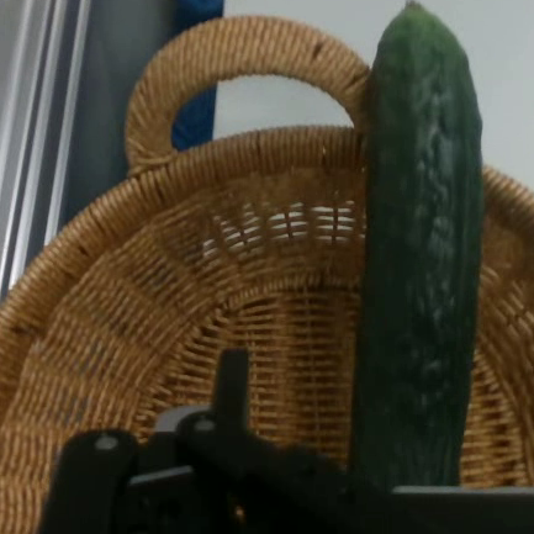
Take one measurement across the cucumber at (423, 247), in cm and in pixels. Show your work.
Real size: about 3.7 cm
Opposite edges: (366, 244), (480, 250)
Apparent size = sqrt((480 - 366)^2 + (250 - 244)^2) = 114 px
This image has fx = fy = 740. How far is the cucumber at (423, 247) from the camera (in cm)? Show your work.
Depth = focal length * real size / apparent size = 740 * 3.7 / 114 = 24.0 cm
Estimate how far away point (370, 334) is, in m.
0.239
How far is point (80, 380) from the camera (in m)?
0.335
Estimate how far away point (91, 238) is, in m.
0.313
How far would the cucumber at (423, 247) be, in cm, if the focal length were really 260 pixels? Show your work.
Depth = focal length * real size / apparent size = 260 * 3.7 / 114 = 8.4 cm
